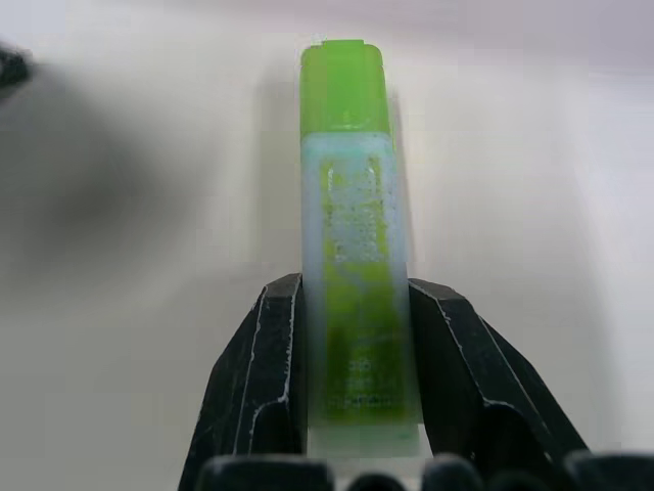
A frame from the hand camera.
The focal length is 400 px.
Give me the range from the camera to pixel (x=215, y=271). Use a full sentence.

The z-distance from the camera to pixel (x=215, y=271) is 123 mm.

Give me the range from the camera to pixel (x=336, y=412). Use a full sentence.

The z-distance from the camera to pixel (x=336, y=412) is 78 mm.

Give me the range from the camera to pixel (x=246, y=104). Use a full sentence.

The z-distance from the camera to pixel (x=246, y=104) is 154 mm.

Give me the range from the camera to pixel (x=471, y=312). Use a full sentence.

The z-distance from the camera to pixel (x=471, y=312) is 72 mm.

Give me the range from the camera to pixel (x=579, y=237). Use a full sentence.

The z-distance from the camera to pixel (x=579, y=237) is 139 mm.

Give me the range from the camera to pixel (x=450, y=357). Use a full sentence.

The z-distance from the camera to pixel (x=450, y=357) is 67 mm.

